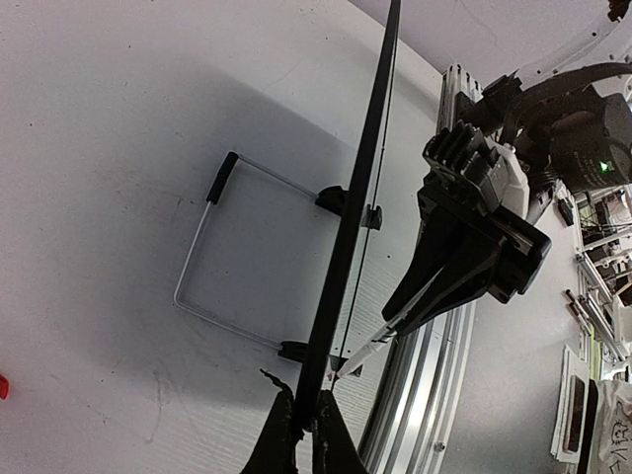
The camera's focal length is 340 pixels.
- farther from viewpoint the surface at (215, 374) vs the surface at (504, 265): The surface at (215, 374).
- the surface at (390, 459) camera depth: 10.6 in.
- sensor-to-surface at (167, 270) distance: 10.0 in.
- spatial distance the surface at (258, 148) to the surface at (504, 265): 10.0 in.
